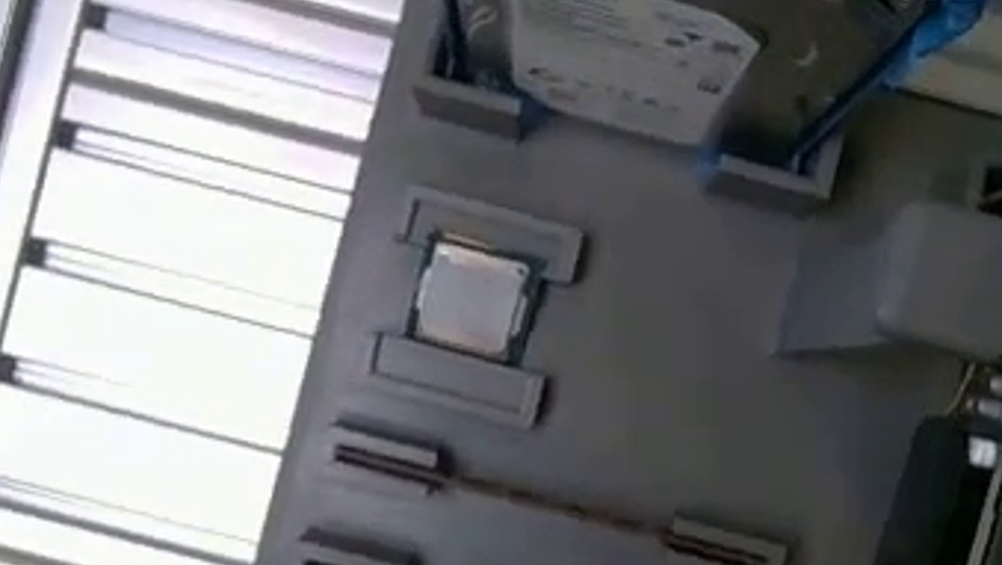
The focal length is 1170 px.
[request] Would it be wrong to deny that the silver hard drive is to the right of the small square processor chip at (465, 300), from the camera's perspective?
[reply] Yes
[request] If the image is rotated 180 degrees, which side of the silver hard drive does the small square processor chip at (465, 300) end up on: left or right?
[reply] Right
